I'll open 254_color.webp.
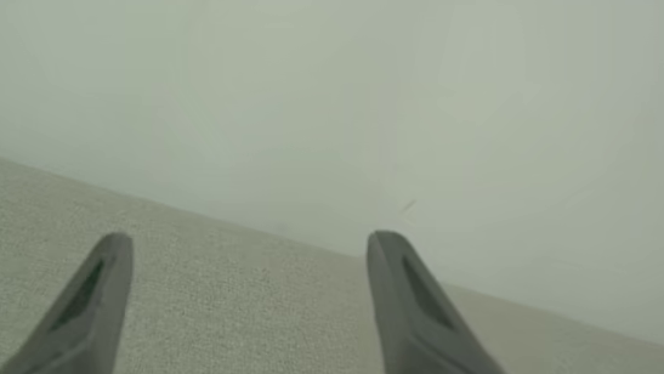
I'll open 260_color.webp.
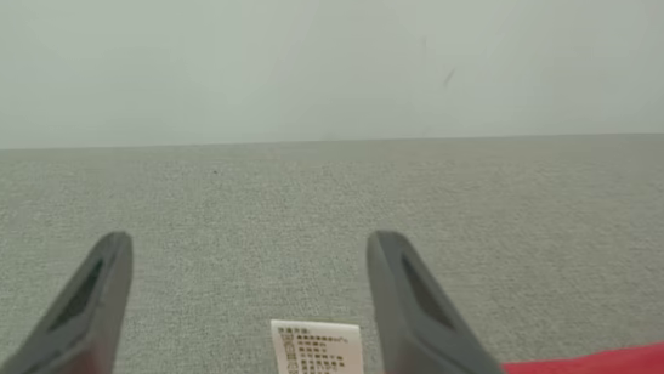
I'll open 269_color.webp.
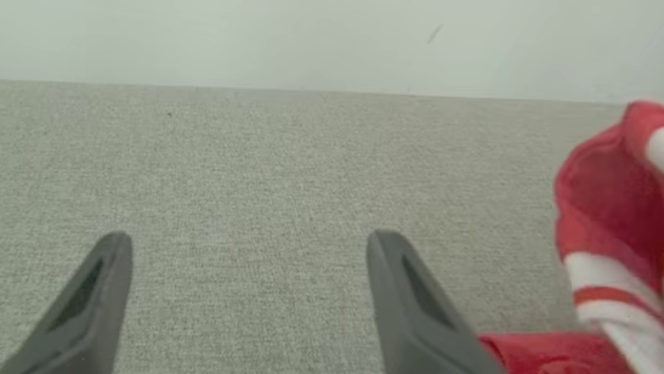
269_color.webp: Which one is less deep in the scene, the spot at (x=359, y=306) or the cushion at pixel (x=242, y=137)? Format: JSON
{"estimate": "spot at (x=359, y=306)"}
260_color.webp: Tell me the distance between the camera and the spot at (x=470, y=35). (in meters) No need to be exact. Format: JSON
{"estimate_m": 0.58}
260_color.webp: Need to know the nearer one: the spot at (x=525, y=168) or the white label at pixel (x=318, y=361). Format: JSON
{"estimate": "white label at pixel (x=318, y=361)"}
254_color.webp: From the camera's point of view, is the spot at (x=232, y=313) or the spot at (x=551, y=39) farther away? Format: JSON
{"estimate": "spot at (x=551, y=39)"}
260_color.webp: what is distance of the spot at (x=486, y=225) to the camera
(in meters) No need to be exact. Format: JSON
{"estimate_m": 0.33}
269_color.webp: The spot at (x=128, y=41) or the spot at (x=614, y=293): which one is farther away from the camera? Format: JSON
{"estimate": "spot at (x=128, y=41)"}
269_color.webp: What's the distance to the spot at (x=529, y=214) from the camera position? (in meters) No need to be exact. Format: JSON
{"estimate_m": 0.28}
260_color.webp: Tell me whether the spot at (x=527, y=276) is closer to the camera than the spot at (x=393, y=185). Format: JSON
{"estimate": true}
